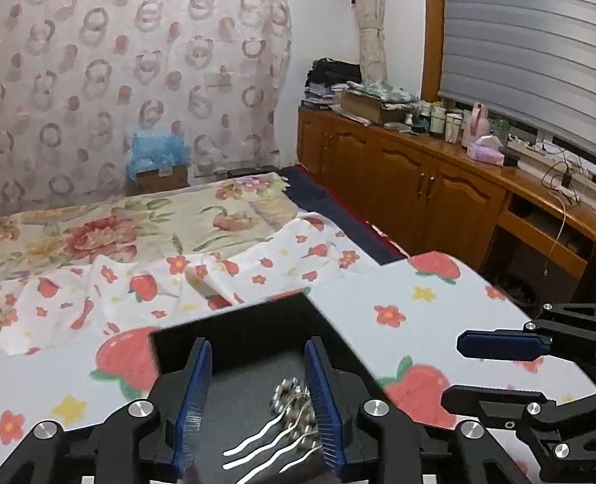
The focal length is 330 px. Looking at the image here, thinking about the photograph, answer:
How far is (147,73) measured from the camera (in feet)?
5.172

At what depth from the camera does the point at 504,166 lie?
127.4 centimetres

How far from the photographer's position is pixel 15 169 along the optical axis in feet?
4.391

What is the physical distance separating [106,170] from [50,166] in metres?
0.362

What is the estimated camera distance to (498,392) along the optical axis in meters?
0.122

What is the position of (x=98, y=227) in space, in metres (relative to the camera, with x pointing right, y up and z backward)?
(-0.690, 0.060, -0.984)

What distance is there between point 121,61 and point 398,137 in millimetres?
1567

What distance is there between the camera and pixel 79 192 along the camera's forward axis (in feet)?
5.394

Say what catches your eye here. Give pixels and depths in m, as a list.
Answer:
- bed (112, 234): 0.961 m
- strawberry sheet (419, 308): 0.346 m
- black box (239, 329): 0.244 m
- wooden cabinets (408, 165): 1.491 m
- patterned curtain (101, 80): 1.440 m

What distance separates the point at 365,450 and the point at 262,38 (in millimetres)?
2184

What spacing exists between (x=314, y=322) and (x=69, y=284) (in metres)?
0.742

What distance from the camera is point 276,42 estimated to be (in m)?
1.834

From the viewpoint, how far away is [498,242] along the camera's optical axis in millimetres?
1207

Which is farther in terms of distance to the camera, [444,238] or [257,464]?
[444,238]

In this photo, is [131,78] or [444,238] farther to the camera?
[131,78]

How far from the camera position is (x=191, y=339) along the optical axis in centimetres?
22.4

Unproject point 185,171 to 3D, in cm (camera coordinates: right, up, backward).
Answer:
(-64.2, 41.6, -178.8)

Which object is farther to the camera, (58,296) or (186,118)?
(186,118)
